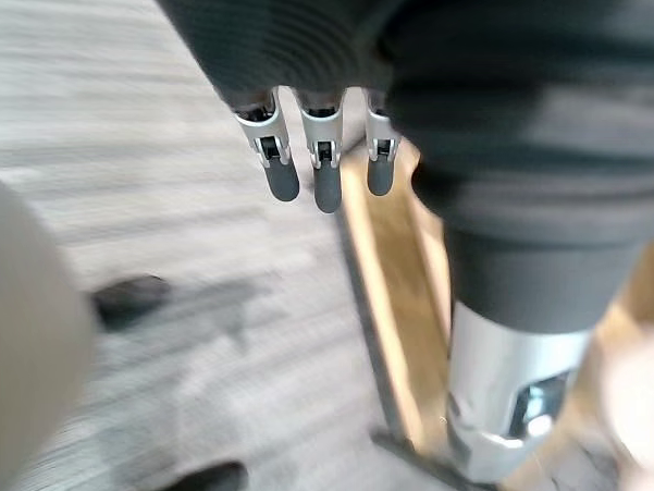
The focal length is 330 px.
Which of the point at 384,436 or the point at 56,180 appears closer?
the point at 56,180

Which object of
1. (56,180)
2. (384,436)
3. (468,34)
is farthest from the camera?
(384,436)

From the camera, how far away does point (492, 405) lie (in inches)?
2.64

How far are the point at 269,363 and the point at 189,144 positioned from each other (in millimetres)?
403

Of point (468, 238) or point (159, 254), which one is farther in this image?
point (159, 254)

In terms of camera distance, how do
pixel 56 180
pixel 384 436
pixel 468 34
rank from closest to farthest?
pixel 468 34, pixel 56 180, pixel 384 436

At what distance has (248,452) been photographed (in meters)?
0.540

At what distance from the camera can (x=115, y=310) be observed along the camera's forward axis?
0.478 metres

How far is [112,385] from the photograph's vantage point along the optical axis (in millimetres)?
480

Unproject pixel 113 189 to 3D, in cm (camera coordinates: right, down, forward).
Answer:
(-32.4, -8.5, 52.3)

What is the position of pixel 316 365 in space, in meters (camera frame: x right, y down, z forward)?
(-0.019, 0.224, 0.614)

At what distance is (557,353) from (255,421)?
1.933ft

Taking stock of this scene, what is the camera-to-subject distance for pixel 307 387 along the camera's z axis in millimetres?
599

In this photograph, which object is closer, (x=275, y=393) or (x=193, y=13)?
(x=193, y=13)

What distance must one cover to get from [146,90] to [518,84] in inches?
26.09

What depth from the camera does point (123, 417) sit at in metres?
0.479

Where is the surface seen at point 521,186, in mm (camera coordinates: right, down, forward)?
(29, -9, 48)

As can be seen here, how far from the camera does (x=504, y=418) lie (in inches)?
2.63

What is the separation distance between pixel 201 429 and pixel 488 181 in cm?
59.5

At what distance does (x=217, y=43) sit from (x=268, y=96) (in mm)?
27

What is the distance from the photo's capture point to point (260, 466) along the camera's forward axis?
54.3 cm

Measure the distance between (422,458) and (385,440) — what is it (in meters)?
0.086

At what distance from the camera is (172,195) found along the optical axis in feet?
1.829
